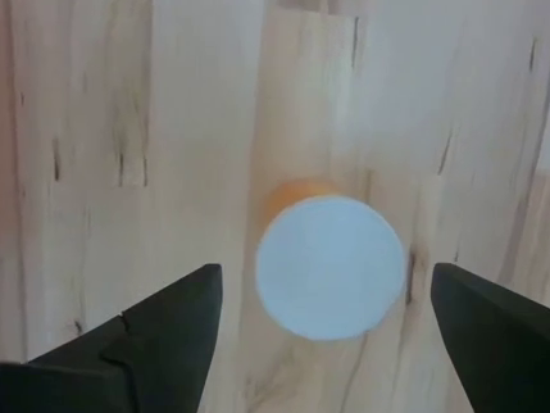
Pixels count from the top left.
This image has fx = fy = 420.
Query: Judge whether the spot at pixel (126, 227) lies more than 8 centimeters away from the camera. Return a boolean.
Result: true
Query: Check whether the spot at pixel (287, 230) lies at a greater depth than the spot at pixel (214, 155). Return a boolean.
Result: false
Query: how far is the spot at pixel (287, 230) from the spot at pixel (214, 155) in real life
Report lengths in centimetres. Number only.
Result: 7.2
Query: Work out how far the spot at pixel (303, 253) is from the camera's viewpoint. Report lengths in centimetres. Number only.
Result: 12.1
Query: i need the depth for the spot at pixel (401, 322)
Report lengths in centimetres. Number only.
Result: 20.1
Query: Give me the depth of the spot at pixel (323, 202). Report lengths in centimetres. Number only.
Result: 11.9
